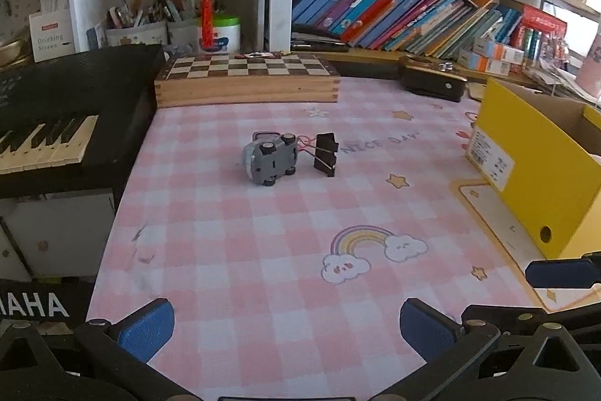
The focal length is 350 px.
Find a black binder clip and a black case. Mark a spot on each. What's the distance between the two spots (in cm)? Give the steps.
Black binder clip: pixel (325, 154), depth ≈ 36.8 cm
Black case: pixel (433, 81), depth ≈ 59.1 cm
Difference in the image plane ≈ 30.4 cm
Depth difference = 59.1 - 36.8 = 22.3 cm
Total distance = sqrt(difference in the image plane^2 + depth difference^2) = sqrt(30.4^2 + 22.3^2) = 37.7 cm
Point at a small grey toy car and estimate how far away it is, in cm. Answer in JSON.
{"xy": [269, 158], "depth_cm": 34.3}
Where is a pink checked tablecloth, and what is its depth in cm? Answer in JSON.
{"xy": [299, 234], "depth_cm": 30.6}
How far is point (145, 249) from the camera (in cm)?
28.3
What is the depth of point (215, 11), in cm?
70.0
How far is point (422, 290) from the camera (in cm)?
26.4
